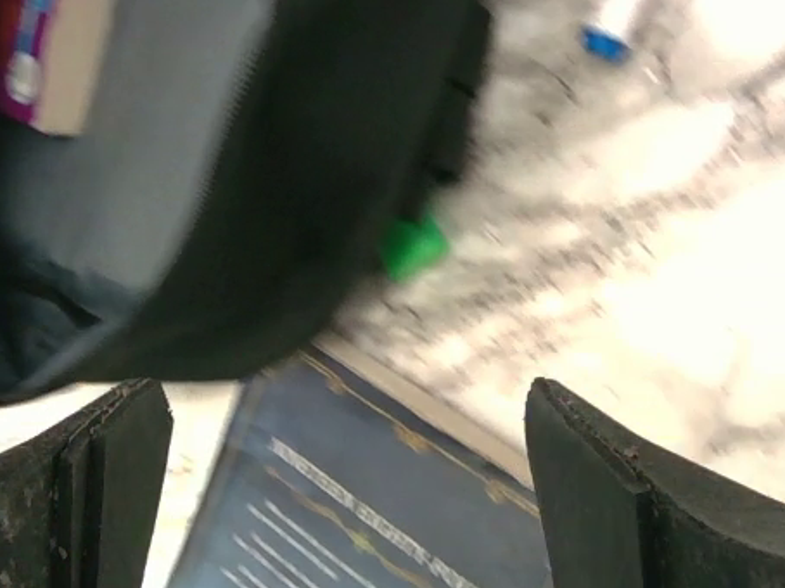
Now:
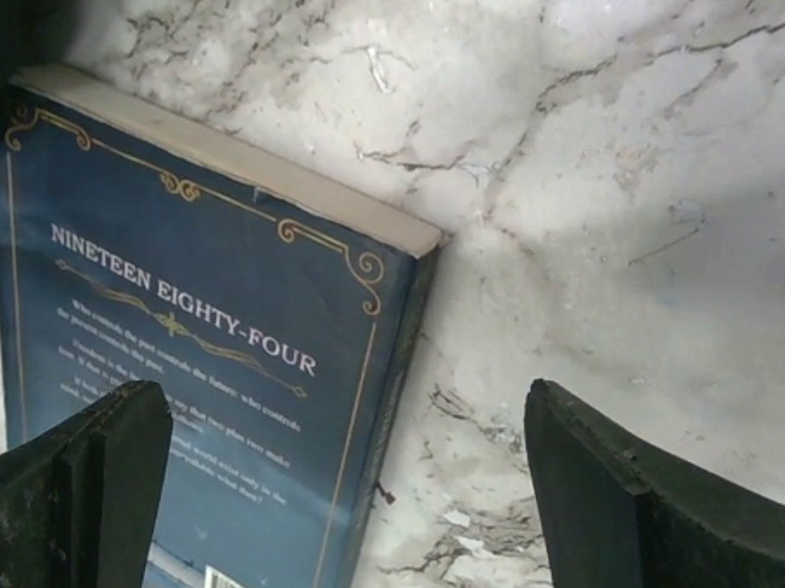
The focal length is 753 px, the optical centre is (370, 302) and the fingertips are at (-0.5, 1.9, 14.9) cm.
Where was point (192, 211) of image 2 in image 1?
[413, 459]
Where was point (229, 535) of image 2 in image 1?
out of view
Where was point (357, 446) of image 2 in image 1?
out of view
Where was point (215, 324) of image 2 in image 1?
[405, 551]
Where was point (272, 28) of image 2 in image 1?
[509, 342]
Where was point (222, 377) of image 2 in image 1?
out of view
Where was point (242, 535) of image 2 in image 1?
out of view
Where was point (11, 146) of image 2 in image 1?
[265, 373]
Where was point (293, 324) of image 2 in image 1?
[478, 566]
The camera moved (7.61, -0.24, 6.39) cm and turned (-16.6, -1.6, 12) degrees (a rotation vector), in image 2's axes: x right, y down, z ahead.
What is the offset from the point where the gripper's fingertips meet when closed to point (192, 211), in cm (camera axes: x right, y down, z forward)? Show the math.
Same point in image 1: (413, 459)
Lens distortion: small
Corrected for the turn = (413, 459) rotated by (16.6, 1.6, -12) degrees = (442, 226)
Parallax in x = 442 - 192 = 250 px
Pixels from centre = 442 - 370 = 72 px
Depth = (focal length * move right - pixels from centre * move ahead) / parallax = (753 * 7.61 - 72 * 6.39) / 250 = (5730.33 - 460.08) / 250 = 5270.25 / 250 = 21.1 cm
Right of the camera = (x - centre x) * depth / focal length = (192 - 370) * 21.1 / 753 = -5.0 cm
Down from the camera = (y - centre y) * depth / focal length = (211 - 302) * 21.1 / 753 = -2.5 cm
From the fingertips = (right, down, depth) - fingertips = (-5.0, -2.5, 21.1) - (-0.5, 1.9, 14.9) = (-4.5, -4.4, 6.2) cm
Between the fingers? no
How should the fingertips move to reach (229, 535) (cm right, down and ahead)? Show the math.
Same point in image 1: out of view, so can't triangulate
Estimated depth ≈ 26.8 cm
Right of the camera = (x - centre x) * depth / focal length = (229 - 370) * 26.8 / 753 = -5.0 cm
Down from the camera = (y - centre y) * depth / focal length = (535 - 302) * 26.8 / 753 = 8.3 cm
From the fingertips = (right, down, depth) - fingertips = (-5.0, 8.3, 26.8) - (-0.5, 1.9, 14.9) = (-4.5, 6.4, 11.9) cm
Between the fingers? no
